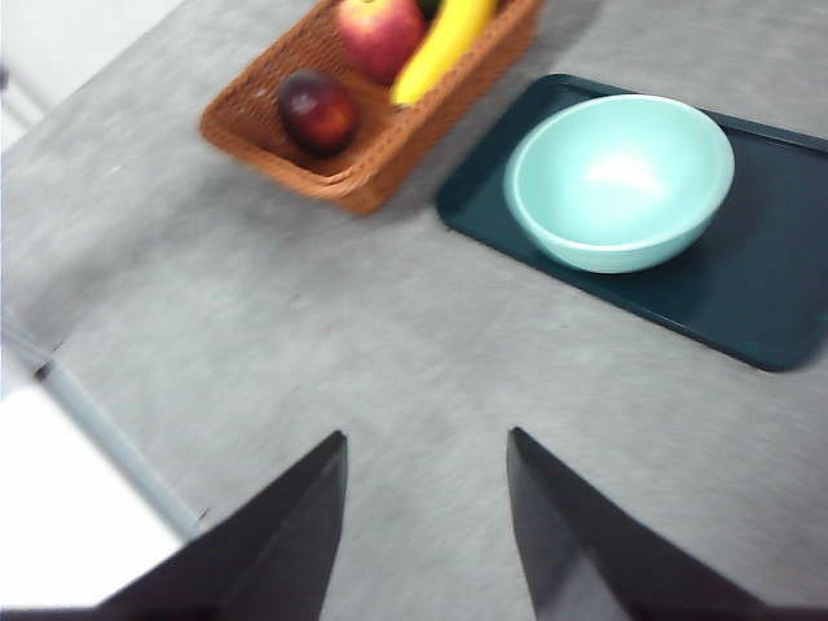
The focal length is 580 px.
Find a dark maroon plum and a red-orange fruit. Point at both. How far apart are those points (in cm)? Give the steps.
Dark maroon plum: at (317, 113), depth ≈ 45.9 cm
Red-orange fruit: at (378, 31), depth ≈ 48.0 cm
Offset across the image ≈ 8.7 cm
Depth offset = 48.0 − 45.9 = 2.1 cm
Total distance = √(offset across the image² + depth offset²) = √(8.7² + 2.1²) = 8.9 cm
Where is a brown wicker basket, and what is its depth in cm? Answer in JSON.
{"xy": [260, 126], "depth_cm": 51.4}
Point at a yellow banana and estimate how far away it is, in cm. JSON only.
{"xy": [440, 49], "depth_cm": 45.6}
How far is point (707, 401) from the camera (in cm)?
31.3
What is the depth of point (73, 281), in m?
0.517
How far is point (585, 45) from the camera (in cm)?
49.0
